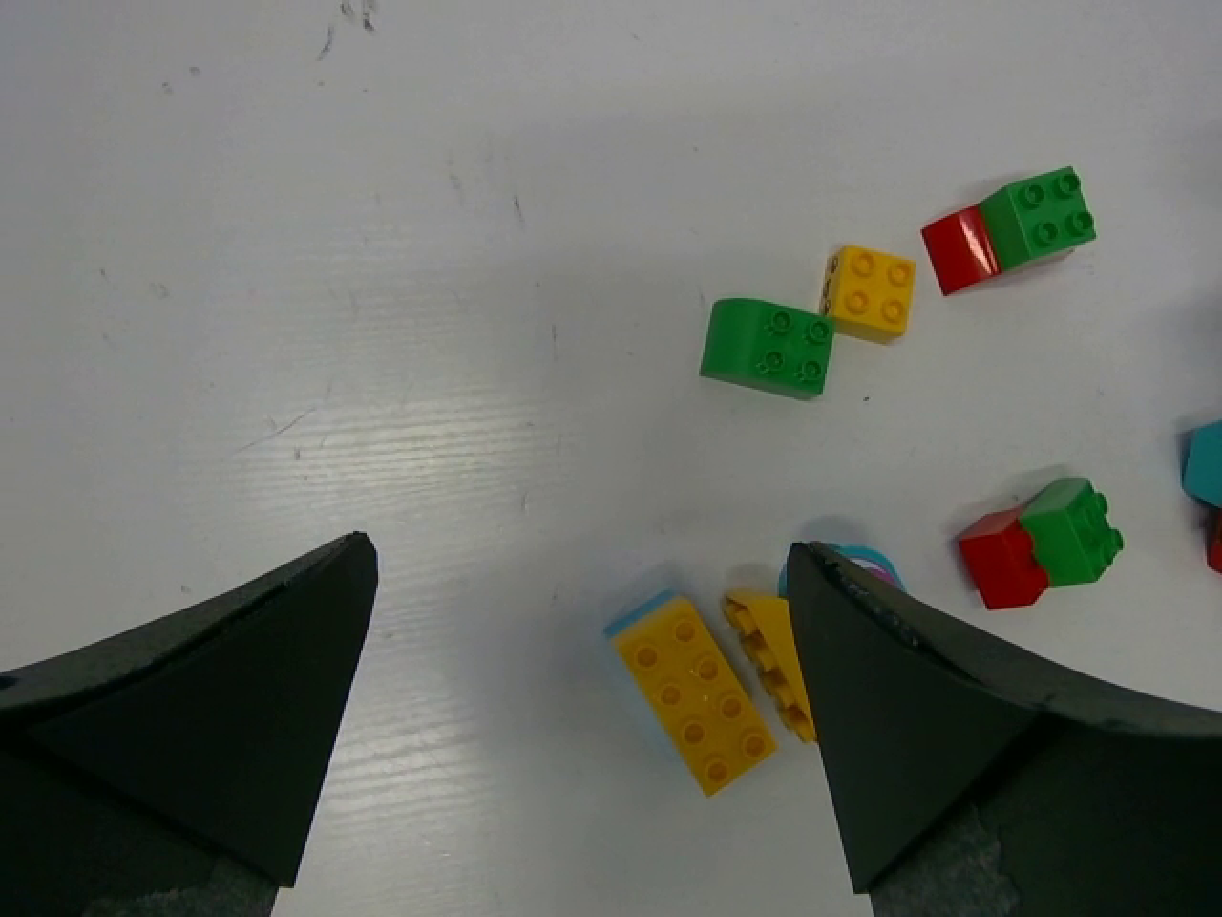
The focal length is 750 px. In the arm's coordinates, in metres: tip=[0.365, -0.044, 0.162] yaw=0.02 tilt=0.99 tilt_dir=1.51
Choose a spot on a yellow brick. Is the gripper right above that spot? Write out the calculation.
Yellow brick: pixel (757, 616)
Where the gripper would land: (550, 544)
Gap right in the picture ≈ 0.077 m
Gap up in the picture ≈ -0.026 m
Picture right, in the arm's axes = (cos(yaw), sin(yaw)) = (cos(0.02), sin(0.02)) = (1.000, 0.020)
Picture up, in the arm's axes = (-sin(yaw), cos(yaw)) = (-0.020, 1.000)
Move = gap right · picture right + gap up · picture up = 0.077 · (1.000, 0.020) + (-0.026) · (-0.020, 1.000) = (0.078, -0.024) m
Target = tip + move = (0.365, -0.044) + (0.078, -0.024) = (0.443, -0.068) m
Length of the move = √(0.078² + (-0.024)²) = 0.082 m
Lined up (within 0.02 m)? 0.082 ≥ 0.02, so no
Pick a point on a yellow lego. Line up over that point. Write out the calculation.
Yellow lego: pixel (680, 669)
Where the gripper would land: (550, 544)
Gap right in the picture ≈ 0.046 m
Gap up in the picture ≈ -0.043 m
Picture right, in the arm's axes = (cos(yaw), sin(yaw)) = (cos(0.02), sin(0.02)) = (1.000, 0.020)
Picture up, in the arm's axes = (-sin(yaw), cos(yaw)) = (-0.020, 1.000)
Move = gap right · picture right + gap up · picture up = 0.046 · (1.000, 0.020) + (-0.043) · (-0.020, 1.000) = (0.047, -0.042) m
Target = tip + move = (0.365, -0.044) + (0.047, -0.042) = (0.412, -0.086) m
Length of the move = √(0.047² + (-0.042)²) = 0.063 m
Lined up before moving (within 0.02 m)? 0.063 ≥ 0.02, so no
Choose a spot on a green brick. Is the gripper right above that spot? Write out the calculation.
Green brick: pixel (760, 344)
Where the gripper would land: (550, 544)
Gap right in the picture ≈ 0.081 m
Gap up in the picture ≈ 0.079 m
Picture right, in the arm's axes = (cos(yaw), sin(yaw)) = (cos(0.02), sin(0.02)) = (1.000, 0.020)
Picture up, in the arm's axes = (-sin(yaw), cos(yaw)) = (-0.020, 1.000)
Move = gap right · picture right + gap up · picture up = 0.081 · (1.000, 0.020) + 0.079 · (-0.020, 1.000) = (0.079, 0.081) m
Target = tip + move = (0.365, -0.044) + (0.079, 0.081) = (0.444, 0.037) m
Length of the move = √(0.079² + 0.081²) = 0.113 m
Lined up (within 0.02 m)? 0.113 ≥ 0.02, so no
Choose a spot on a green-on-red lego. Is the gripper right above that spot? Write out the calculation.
Green-on-red lego: pixel (1072, 533)
Where the gripper would land: (550, 544)
Gap right in the picture ≈ 0.201 m
Gap up in the picture ≈ 0.006 m
Picture right, in the arm's axes = (cos(yaw), sin(yaw)) = (cos(0.02), sin(0.02)) = (1.000, 0.020)
Picture up, in the arm's axes = (-sin(yaw), cos(yaw)) = (-0.020, 1.000)
Move = gap right · picture right + gap up · picture up = 0.201 · (1.000, 0.020) + 0.006 · (-0.020, 1.000) = (0.201, 0.010) m
Target = tip + move = (0.365, -0.044) + (0.201, 0.010) = (0.566, -0.034) m
Length of the move = √(0.201² + 0.010²) = 0.201 m
Lined up (within 0.02 m)? 0.201 ≥ 0.02, so no
